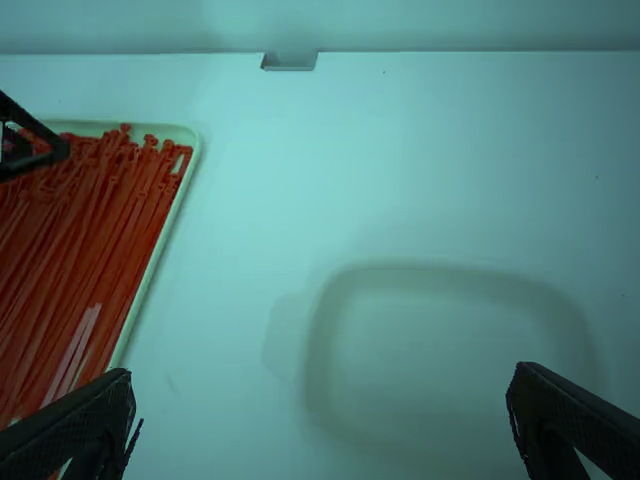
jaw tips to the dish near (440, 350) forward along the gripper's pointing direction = 155 mm.
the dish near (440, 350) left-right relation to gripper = Right.
